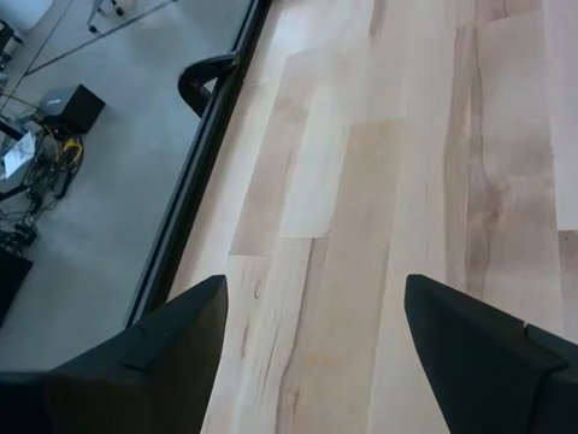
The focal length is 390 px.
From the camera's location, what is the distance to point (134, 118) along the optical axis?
255.6 centimetres

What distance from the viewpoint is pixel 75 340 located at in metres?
1.798

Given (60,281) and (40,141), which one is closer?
(60,281)

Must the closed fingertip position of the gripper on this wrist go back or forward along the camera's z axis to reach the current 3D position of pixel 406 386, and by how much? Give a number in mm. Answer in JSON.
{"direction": "forward", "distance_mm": 95}

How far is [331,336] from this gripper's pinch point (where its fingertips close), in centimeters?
14.0

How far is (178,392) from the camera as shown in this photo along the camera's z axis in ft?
0.230

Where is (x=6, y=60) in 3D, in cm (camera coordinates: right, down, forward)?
(-371.5, -205.1, 504.1)

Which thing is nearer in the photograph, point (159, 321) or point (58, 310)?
point (159, 321)

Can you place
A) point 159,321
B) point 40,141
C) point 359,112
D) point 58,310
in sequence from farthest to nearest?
point 40,141 → point 58,310 → point 359,112 → point 159,321

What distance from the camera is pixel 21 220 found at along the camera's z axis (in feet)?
8.669

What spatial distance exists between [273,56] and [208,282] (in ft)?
1.213

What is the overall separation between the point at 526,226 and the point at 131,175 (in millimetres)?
2296

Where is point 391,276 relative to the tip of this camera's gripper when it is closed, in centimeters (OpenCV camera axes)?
(5.4, 1.6, 12.7)

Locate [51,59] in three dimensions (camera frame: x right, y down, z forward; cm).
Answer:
(-252.6, -166.9, 408.3)

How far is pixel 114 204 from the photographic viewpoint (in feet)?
7.177

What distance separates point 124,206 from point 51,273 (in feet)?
1.951

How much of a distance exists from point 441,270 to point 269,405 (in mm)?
131

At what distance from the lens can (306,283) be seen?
0.867ft

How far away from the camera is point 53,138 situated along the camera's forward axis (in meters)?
2.866

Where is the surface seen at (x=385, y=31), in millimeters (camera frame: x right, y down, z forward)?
(85, -162, 344)

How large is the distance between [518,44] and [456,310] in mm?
263

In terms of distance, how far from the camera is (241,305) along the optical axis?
28.3cm

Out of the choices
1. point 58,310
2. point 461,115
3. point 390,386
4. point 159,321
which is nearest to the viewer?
point 159,321

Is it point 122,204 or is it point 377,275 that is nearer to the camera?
point 377,275

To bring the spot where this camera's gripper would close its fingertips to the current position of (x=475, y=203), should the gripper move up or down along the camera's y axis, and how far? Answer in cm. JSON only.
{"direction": "up", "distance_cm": 2.8}

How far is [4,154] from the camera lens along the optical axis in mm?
3000

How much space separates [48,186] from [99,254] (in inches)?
41.11
